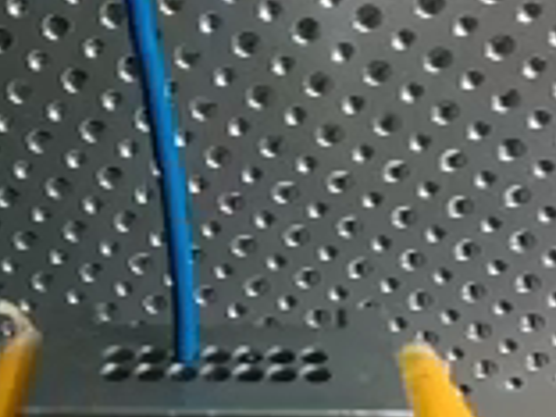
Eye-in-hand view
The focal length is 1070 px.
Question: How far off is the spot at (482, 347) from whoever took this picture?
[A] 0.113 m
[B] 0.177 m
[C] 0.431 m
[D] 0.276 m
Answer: [C]

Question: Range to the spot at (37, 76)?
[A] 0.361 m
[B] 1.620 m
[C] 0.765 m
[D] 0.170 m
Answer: [A]

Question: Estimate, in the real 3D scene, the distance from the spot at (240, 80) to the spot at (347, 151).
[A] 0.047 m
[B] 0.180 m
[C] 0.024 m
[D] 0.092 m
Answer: [A]

